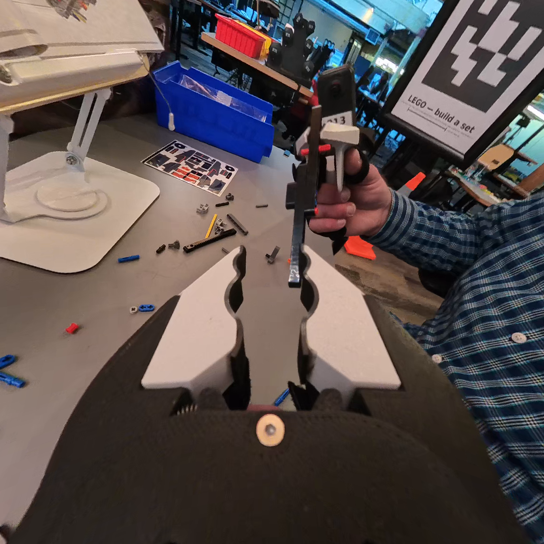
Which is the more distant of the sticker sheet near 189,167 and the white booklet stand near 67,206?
The sticker sheet.
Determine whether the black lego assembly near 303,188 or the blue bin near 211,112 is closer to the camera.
The black lego assembly.
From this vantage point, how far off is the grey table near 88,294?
251 millimeters.
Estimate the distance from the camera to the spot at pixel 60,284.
247 millimeters.
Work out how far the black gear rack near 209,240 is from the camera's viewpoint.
364 millimeters.
